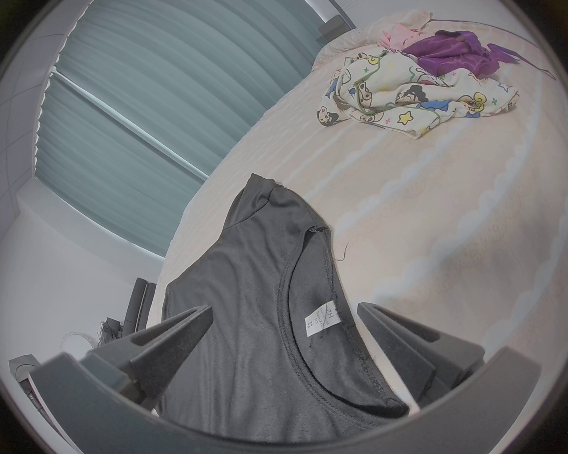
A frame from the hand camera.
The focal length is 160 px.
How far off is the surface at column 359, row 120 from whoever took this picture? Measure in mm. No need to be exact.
Approximately 216mm.
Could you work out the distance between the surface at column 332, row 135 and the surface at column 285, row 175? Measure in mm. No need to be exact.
My estimate is 113mm.
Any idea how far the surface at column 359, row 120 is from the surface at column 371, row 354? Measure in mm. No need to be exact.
Around 301mm, point to point.
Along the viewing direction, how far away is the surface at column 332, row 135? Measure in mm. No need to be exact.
That's 255mm.
